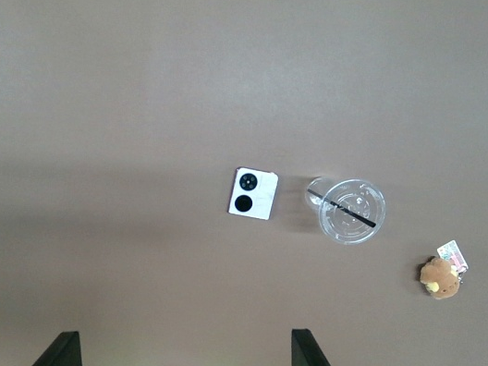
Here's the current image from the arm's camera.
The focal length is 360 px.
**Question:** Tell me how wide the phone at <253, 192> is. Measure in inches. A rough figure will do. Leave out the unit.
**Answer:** 3

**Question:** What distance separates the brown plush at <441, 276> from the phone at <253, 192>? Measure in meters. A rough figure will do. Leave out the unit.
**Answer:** 0.39

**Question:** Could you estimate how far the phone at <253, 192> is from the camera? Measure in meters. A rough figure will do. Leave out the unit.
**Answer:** 0.64

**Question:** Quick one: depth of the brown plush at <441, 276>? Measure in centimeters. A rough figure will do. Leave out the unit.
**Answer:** 67

